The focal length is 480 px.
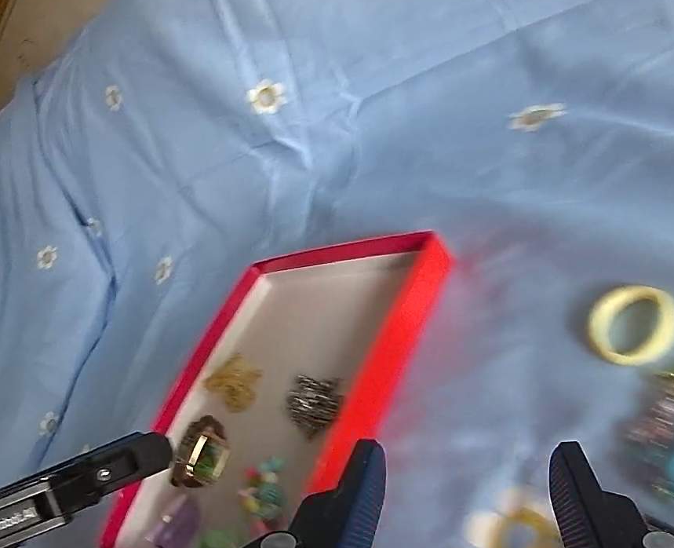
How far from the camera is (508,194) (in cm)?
29.1

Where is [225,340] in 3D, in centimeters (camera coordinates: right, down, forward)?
(-10.0, 5.5, 41.7)

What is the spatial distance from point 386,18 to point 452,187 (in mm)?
246

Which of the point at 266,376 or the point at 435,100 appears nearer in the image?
the point at 266,376

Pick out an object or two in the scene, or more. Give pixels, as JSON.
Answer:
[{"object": "yellow ring", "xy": [522, 539]}, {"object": "cream oval bangle", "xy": [632, 326]}]

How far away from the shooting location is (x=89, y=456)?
184 mm

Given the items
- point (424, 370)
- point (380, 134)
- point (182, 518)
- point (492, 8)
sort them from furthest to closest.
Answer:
point (380, 134) → point (492, 8) → point (182, 518) → point (424, 370)

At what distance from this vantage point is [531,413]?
19.0 centimetres

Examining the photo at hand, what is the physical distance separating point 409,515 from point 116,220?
2.629ft

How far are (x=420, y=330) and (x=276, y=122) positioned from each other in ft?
1.195

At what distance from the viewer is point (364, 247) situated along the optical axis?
0.344 meters

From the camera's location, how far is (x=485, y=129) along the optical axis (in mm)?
377

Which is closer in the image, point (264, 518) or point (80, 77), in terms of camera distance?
point (264, 518)

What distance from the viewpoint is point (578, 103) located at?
32.0 cm

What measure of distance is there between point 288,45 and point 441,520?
523 millimetres

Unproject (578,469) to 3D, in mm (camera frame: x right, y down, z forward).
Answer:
(51, 42, 88)

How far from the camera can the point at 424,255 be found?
11.10 inches

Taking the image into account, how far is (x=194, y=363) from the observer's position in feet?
1.305
